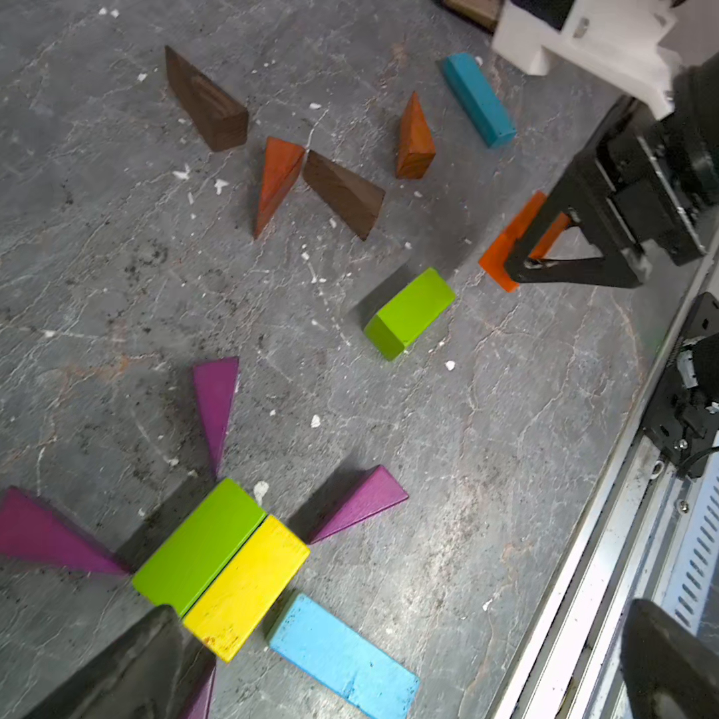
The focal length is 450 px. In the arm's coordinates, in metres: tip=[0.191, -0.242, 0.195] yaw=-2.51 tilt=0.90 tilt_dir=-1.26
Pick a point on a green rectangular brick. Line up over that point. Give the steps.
Green rectangular brick: pixel (201, 547)
Spot straight below the gripper: (287, 593)
Error right in the image: about -0.046 m
Error up in the image: about 0.021 m
Image right, in the arm's axes = (cos(yaw), sin(yaw)) = (cos(-2.51), sin(-2.51)) = (-0.807, -0.590)
Image up, in the arm's axes = (-sin(yaw), cos(yaw)) = (0.590, -0.807)
Move = error right * image right + error up * image up = -0.046 * (-0.807, -0.590) + 0.021 * (0.590, -0.807) = (0.050, 0.010) m
Target = tip + move = (0.191, -0.242) + (0.050, 0.010) = (0.241, -0.232) m
Length of the move = sqrt(0.050^2 + 0.010^2) = 0.051 m
Lined up to begin with (within 0.02 m)? 0.051 >= 0.02, so no
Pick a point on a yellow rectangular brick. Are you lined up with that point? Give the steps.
Yellow rectangular brick: pixel (248, 586)
Spot straight below the gripper: (287, 593)
Error right in the image: about -0.023 m
Error up in the image: about 0.004 m
Image right, in the arm's axes = (cos(yaw), sin(yaw)) = (cos(-2.51), sin(-2.51)) = (-0.807, -0.590)
Image up, in the arm's axes = (-sin(yaw), cos(yaw)) = (0.590, -0.807)
Move = error right * image right + error up * image up = -0.023 * (-0.807, -0.590) + 0.004 * (0.590, -0.807) = (0.021, 0.010) m
Target = tip + move = (0.191, -0.242) + (0.021, 0.010) = (0.212, -0.232) m
Length of the move = sqrt(0.021^2 + 0.010^2) = 0.023 m
Lined up (within 0.02 m)? 0.023 >= 0.02, so no
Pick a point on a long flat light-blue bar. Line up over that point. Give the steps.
Long flat light-blue bar: pixel (344, 660)
Spot straight below the gripper: (287, 593)
Error right in the image: about 0.033 m
Error up in the image: about -0.031 m
Image right, in the arm's axes = (cos(yaw), sin(yaw)) = (cos(-2.51), sin(-2.51)) = (-0.807, -0.590)
Image up, in the arm's axes = (-sin(yaw), cos(yaw)) = (0.590, -0.807)
Move = error right * image right + error up * image up = 0.033 * (-0.807, -0.590) + (-0.031) * (0.590, -0.807) = (-0.045, 0.006) m
Target = tip + move = (0.191, -0.242) + (-0.045, 0.006) = (0.146, -0.236) m
Length of the move = sqrt((-0.045)^2 + 0.006^2) = 0.045 m
Lined up to begin with (within 0.02 m)? 0.045 >= 0.02, so no
